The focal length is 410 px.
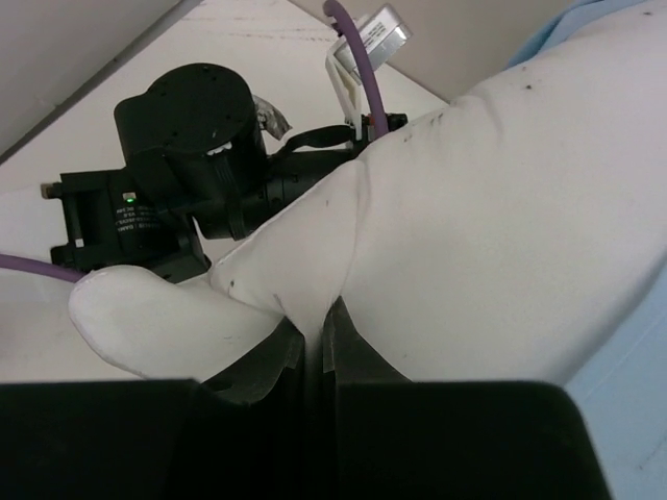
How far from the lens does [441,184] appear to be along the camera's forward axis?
143 mm

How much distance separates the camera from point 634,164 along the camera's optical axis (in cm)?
15.1

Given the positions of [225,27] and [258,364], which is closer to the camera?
[258,364]

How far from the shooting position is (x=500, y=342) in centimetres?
15.1

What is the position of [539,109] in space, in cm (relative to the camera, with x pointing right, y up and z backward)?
(7.4, 5.2, -14.9)

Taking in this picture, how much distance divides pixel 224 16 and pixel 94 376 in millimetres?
541

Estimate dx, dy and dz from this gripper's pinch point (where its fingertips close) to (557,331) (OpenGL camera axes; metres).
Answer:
(0.089, -0.011, -0.006)

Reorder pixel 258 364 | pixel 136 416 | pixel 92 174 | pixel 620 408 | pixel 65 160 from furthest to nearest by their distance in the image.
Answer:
pixel 65 160 → pixel 92 174 → pixel 620 408 → pixel 258 364 → pixel 136 416

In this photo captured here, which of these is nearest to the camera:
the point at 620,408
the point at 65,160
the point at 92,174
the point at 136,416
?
the point at 136,416

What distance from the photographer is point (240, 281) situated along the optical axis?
12.7cm

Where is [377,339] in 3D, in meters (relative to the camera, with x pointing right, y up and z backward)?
(0.015, -0.030, -0.144)

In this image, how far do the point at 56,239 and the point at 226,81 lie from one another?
0.431ft

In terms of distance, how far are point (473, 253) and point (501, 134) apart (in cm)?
4.4

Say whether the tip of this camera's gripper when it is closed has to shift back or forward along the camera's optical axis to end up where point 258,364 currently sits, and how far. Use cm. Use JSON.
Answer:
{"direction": "back", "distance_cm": 6.3}

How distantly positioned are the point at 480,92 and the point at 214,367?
0.446ft

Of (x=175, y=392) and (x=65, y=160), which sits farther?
(x=65, y=160)

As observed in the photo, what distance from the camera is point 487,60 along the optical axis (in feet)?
1.39

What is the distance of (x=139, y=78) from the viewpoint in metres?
0.61

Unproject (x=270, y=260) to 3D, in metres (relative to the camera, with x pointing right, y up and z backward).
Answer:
(-0.020, -0.002, -0.128)

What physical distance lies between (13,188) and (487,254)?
66.8cm

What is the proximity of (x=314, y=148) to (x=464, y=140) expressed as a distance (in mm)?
127

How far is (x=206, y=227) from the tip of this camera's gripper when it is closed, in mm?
140

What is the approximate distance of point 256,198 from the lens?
0.798ft

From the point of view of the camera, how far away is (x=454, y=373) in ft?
0.49

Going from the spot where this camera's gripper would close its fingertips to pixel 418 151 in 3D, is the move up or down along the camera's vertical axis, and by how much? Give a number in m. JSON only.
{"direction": "up", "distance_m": 0.055}

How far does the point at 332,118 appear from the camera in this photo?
21.19 inches

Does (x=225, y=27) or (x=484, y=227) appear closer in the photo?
(x=484, y=227)
